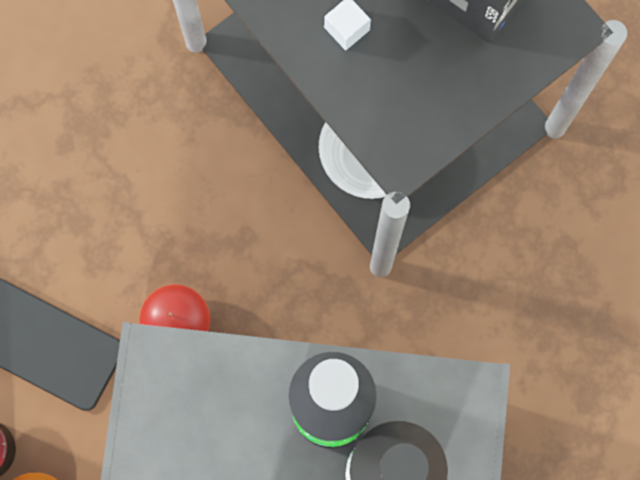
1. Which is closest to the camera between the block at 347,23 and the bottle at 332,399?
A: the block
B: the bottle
B
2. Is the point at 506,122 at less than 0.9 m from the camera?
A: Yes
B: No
B
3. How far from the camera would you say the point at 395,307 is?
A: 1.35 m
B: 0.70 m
A
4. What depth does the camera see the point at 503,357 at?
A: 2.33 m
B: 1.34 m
B
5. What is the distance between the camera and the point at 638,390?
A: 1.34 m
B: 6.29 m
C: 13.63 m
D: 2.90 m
A
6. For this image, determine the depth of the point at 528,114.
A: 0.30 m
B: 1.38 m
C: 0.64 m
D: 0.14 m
B
